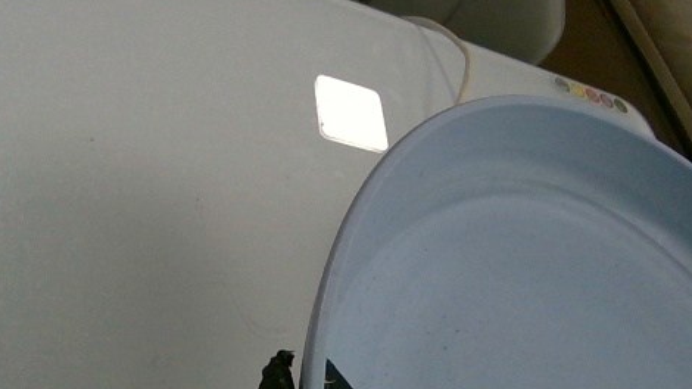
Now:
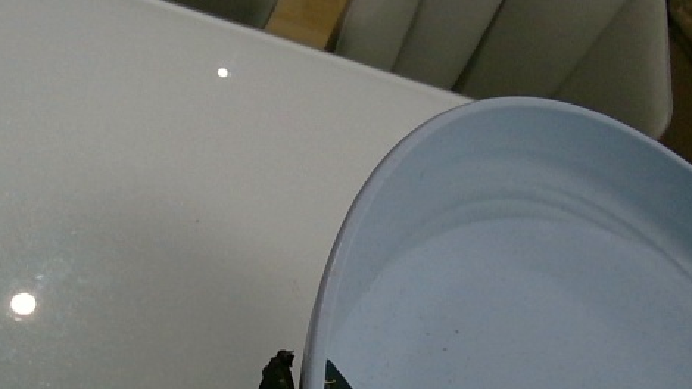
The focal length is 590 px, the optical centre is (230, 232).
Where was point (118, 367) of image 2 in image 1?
[30, 297]
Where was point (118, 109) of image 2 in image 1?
[9, 21]
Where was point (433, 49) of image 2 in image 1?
out of view
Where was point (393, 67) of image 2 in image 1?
out of view
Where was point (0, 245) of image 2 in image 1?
out of view
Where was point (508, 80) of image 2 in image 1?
out of view
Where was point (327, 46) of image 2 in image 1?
out of view
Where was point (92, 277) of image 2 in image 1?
out of view
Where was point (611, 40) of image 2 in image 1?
out of view
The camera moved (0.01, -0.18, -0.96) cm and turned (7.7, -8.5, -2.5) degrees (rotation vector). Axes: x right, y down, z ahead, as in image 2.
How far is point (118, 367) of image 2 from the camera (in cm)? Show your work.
In image 1: (30, 297)
Lens distortion: small
Without the rotation = (30, 297) rotated by (-7.7, 8.5, 2.5) degrees = (116, 368)
Disparity in x = 116 − 118 = -2 px, too small to triangulate
Estimated depth ≈ 36.7 cm
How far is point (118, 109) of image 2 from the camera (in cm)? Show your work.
In image 1: (9, 21)
Lens distortion: small
Without the rotation = (9, 21) rotated by (-7.7, 8.5, 2.5) degrees = (117, 107)
Disparity in y = 107 − 109 = -2 px, too small to triangulate
Estimated depth ≈ 50.8 cm
